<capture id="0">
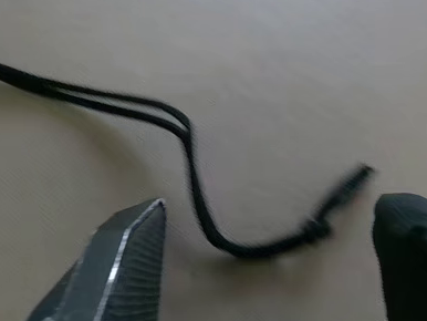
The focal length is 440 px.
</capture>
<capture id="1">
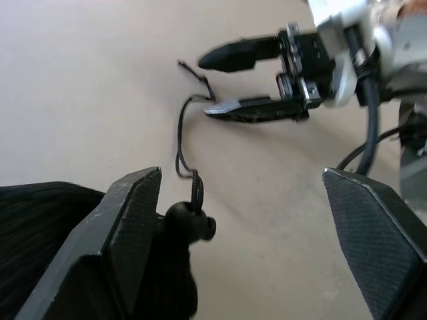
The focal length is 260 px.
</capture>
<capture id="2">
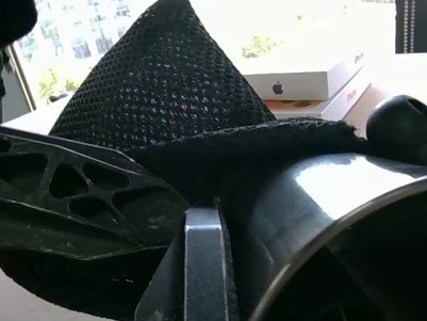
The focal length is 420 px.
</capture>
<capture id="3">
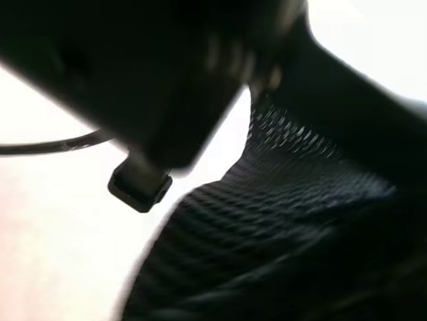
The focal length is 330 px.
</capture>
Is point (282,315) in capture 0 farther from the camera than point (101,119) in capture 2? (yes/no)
No
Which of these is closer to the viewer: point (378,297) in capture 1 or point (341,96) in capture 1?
Point (378,297) in capture 1
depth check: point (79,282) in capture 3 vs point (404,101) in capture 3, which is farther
Point (79,282) in capture 3
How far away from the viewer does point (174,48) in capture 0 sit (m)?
0.152 metres
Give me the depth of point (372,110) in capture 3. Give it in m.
0.072 metres
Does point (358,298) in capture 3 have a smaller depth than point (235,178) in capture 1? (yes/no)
Yes
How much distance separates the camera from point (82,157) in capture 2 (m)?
0.085 metres
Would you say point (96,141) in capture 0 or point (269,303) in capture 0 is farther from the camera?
Point (96,141) in capture 0
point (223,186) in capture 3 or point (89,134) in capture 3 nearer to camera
Point (223,186) in capture 3
